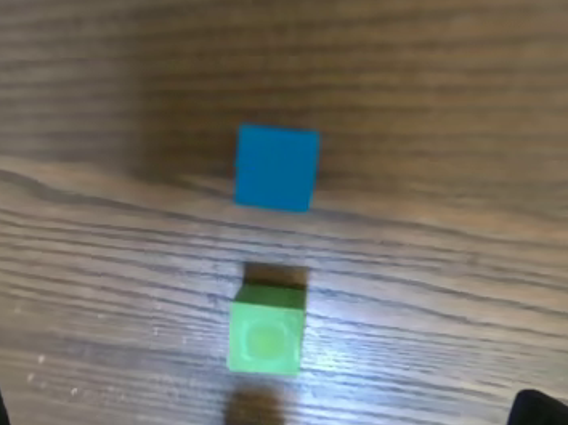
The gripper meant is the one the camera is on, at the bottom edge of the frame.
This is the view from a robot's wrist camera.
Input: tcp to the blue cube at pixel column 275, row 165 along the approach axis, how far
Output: Around 3.8 in.
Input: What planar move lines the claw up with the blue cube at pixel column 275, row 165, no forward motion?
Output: 0.2 in to the right, 0.7 in up.
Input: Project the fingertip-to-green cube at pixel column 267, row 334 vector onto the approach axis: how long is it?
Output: Around 3.0 in.
